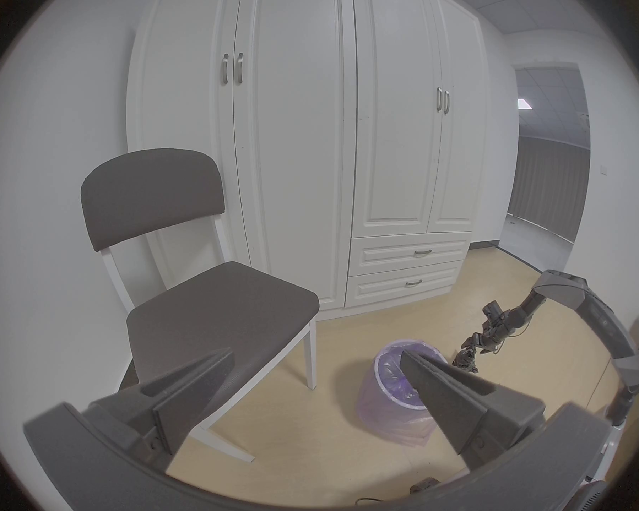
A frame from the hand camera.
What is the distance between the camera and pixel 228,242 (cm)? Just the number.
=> 62.1
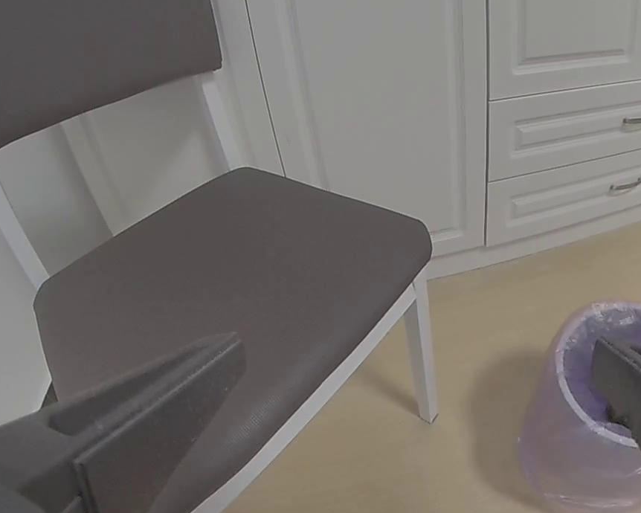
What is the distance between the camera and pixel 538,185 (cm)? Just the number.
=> 74.9
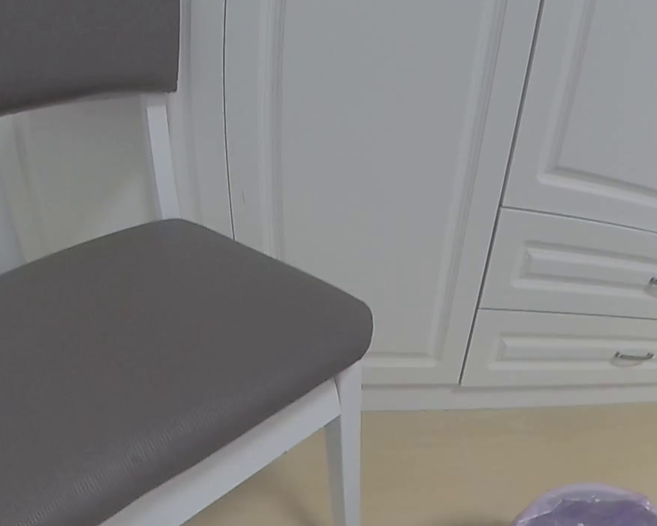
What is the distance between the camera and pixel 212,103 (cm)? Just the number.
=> 53.7
